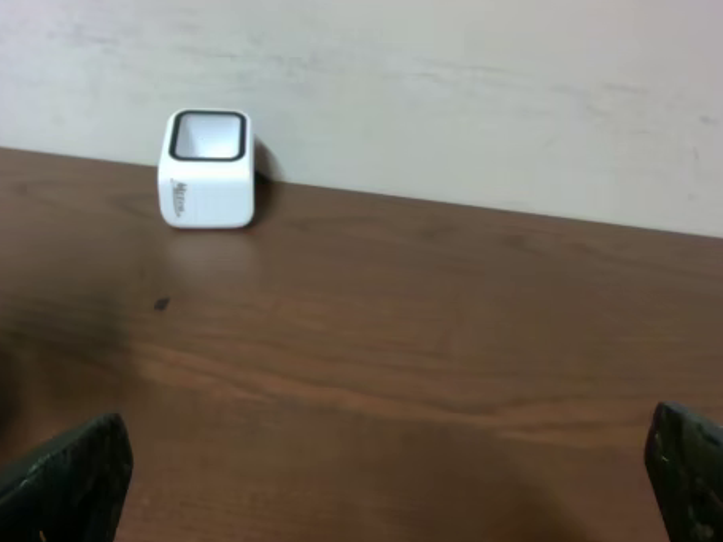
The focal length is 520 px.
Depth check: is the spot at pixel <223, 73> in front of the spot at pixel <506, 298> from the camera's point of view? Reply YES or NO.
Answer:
NO.
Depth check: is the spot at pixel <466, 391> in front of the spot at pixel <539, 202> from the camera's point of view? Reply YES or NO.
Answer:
YES.
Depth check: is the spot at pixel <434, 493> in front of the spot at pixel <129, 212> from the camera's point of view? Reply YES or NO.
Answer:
YES.
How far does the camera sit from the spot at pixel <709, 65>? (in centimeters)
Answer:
47.2 cm.
